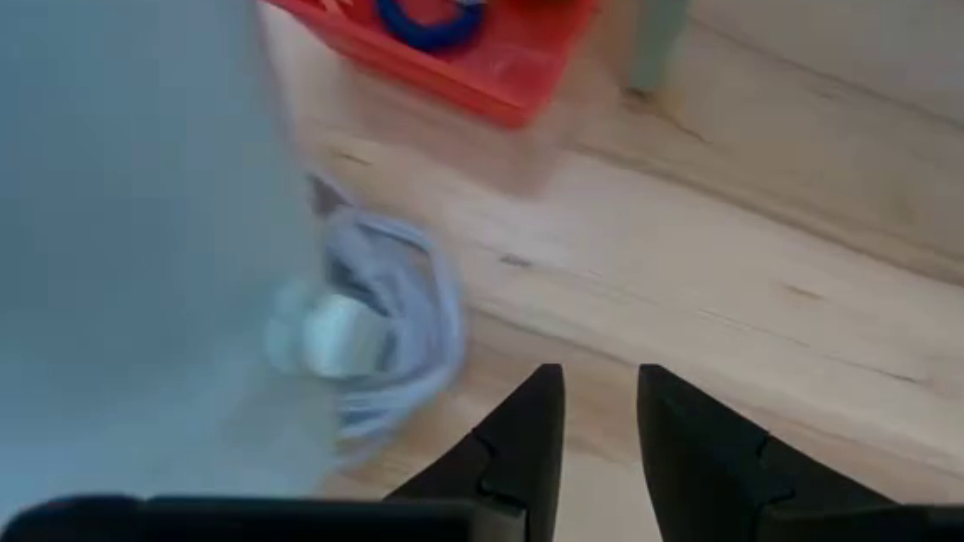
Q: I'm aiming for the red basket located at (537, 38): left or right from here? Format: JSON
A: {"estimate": "left"}
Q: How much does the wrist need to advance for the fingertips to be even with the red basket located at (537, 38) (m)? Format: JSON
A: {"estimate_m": 0.169}
